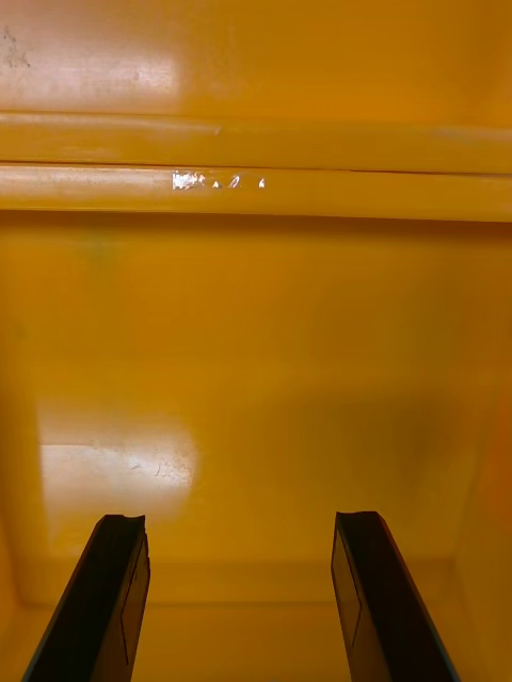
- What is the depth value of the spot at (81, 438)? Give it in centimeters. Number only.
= 24.6
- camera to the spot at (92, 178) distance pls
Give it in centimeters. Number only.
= 13.9
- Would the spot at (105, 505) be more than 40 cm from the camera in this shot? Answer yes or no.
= No
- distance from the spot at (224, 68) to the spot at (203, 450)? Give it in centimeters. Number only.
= 20.0
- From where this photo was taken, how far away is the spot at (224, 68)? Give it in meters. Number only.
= 0.185
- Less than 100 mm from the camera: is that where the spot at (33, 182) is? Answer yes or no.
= No
